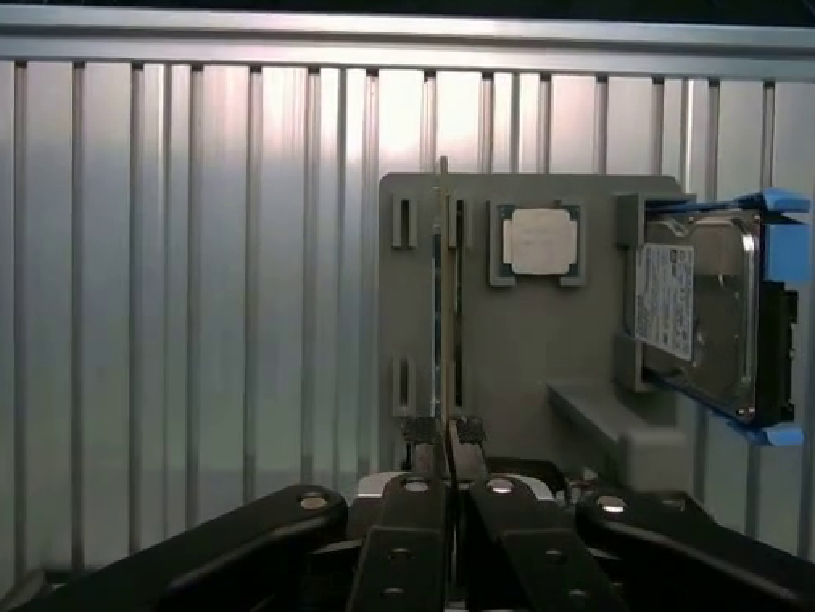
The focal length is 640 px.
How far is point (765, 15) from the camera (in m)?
1.29
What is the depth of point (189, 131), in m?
0.43
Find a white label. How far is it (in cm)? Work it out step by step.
Pixel: (666, 269)
Edge pixels: (663, 349), (665, 245)
Size in the image = √((665 − 663)² + (349 − 245)²) = 104 px
Physical size ≈ 6.1 cm
Distance = focal length × physical size ÷ size in the image = 640 × 6.1 ÷ 104 = 37.5 cm
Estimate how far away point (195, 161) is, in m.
0.44
